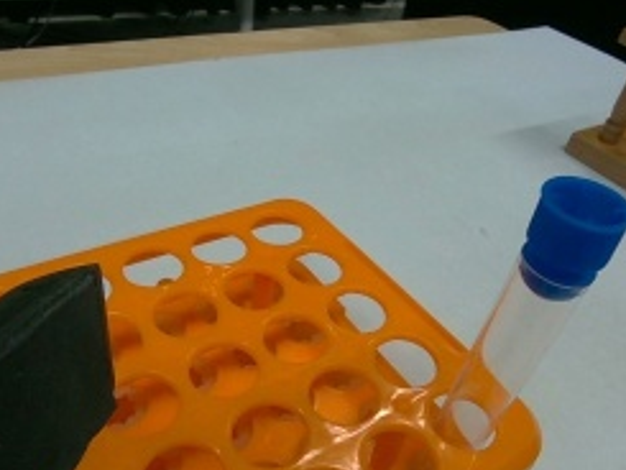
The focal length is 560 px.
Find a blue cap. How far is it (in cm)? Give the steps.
Location: (583, 215)
Opposite edges: (542, 275), (600, 185)
Size in pixels = sqrt((600 - 542)**2 + (275 - 185)**2) = 107 px
Real size ~ 2.0 cm
Distance = focal length * real size / size in pixels = 560 * 2.0 / 107 = 10.5 cm
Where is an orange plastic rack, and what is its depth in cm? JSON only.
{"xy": [272, 463], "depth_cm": 13.2}
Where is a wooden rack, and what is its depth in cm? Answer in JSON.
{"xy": [601, 144], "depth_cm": 37.0}
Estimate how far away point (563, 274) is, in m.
0.100
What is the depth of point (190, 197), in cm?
28.0
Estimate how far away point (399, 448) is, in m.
0.141
